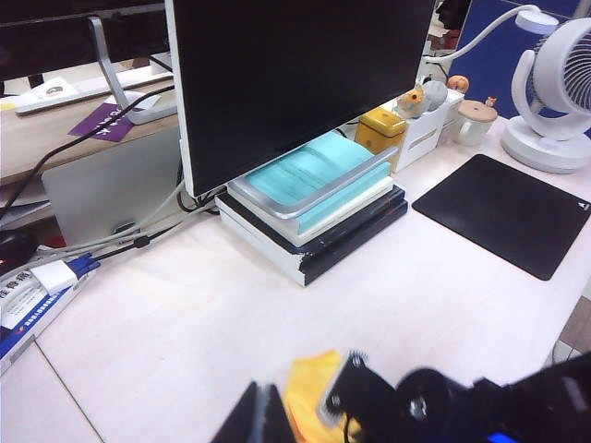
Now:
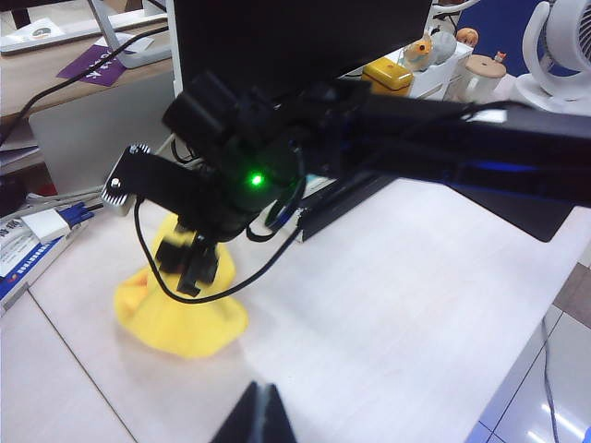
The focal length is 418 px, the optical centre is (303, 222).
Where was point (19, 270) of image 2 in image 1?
[27, 322]
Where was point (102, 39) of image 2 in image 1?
[112, 97]
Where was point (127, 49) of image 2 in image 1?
[136, 107]
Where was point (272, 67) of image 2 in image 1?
[272, 123]
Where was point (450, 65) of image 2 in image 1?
[442, 111]
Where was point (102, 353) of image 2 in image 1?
[106, 404]
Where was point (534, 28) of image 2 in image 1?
[521, 74]
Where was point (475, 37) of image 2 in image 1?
[465, 83]
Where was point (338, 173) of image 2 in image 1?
moved
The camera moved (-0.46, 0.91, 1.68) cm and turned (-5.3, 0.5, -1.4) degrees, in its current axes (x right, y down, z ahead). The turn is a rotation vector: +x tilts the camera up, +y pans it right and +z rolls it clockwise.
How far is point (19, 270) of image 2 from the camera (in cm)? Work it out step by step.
In image 1: (27, 322)
Lens distortion: small
Without the rotation = (27, 322) rotated by (5.3, -0.5, 1.4) degrees = (25, 276)
Shift in x = 25 - 19 = 6 px, too small to triangulate
Estimated depth ≈ 52.8 cm
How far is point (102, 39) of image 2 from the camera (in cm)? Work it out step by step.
In image 1: (112, 97)
Lens distortion: small
Without the rotation = (112, 97) rotated by (5.3, -0.5, 1.4) degrees = (105, 48)
Shift in y = 48 - 39 = 9 px, too small to triangulate
Estimated depth ≈ 73.1 cm
